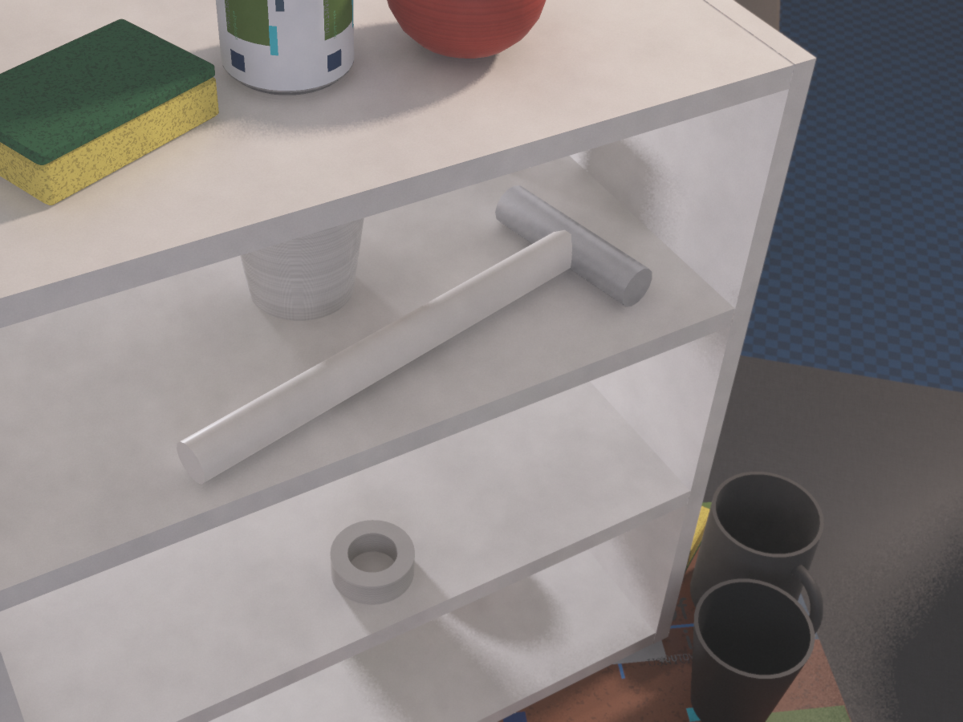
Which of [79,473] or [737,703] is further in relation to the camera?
[737,703]

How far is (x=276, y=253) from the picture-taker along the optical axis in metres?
0.729

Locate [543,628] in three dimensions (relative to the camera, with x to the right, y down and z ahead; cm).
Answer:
(4.9, 21.0, 102.8)

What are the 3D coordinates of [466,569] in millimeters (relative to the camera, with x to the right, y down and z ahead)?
(-10, 137, 855)

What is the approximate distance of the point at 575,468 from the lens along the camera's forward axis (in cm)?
92.6

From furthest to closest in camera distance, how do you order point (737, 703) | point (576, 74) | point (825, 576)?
1. point (825, 576)
2. point (737, 703)
3. point (576, 74)

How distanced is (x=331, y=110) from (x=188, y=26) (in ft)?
0.360

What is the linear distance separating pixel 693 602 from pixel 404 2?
0.611 meters

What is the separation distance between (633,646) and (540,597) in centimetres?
8.3

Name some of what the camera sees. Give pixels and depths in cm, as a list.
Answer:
- sponge (98, 107): 57.2 cm
- cup (748, 643): 100.4 cm

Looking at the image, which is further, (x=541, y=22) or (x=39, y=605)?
(x=39, y=605)

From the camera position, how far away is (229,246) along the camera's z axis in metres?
0.563

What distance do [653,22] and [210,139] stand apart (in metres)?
0.257

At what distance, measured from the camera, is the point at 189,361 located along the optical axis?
29.19 inches

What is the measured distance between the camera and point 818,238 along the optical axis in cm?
245.6

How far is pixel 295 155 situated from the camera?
60.1 cm

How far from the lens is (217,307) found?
30.56 inches

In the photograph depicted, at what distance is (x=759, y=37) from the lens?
2.312ft
